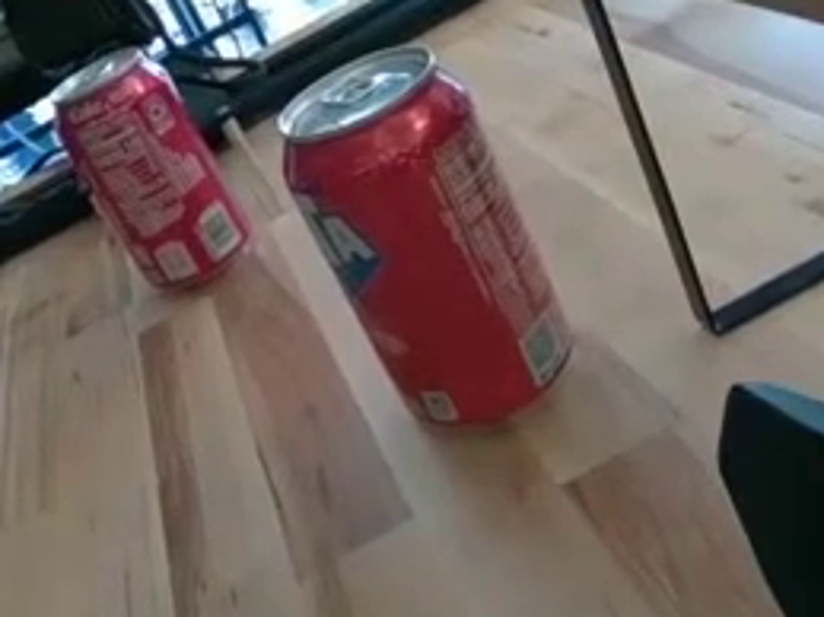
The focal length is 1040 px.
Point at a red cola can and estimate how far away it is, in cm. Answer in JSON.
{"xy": [132, 135], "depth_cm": 52.3}
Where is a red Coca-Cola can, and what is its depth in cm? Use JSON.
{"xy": [392, 179], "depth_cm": 31.3}
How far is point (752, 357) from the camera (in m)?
0.331
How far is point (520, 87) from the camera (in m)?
0.589
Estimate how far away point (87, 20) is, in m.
0.669
